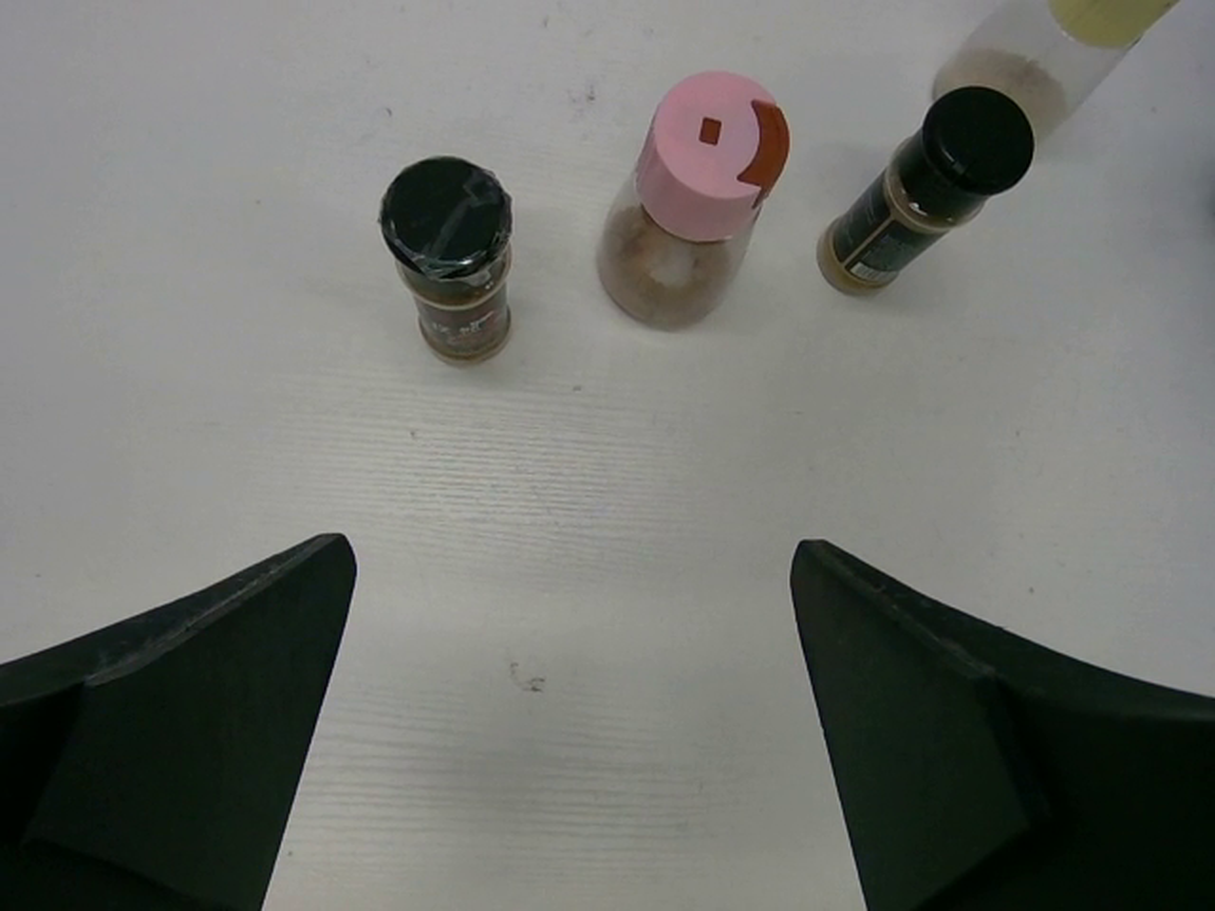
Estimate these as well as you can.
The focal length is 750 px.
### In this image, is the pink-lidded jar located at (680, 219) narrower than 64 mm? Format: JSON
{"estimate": true}

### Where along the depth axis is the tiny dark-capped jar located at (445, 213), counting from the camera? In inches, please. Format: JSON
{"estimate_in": 9.0}

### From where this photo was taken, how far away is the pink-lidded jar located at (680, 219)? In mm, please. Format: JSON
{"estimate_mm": 255}

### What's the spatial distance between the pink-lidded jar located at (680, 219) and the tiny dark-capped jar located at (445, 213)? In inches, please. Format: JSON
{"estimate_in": 3.2}

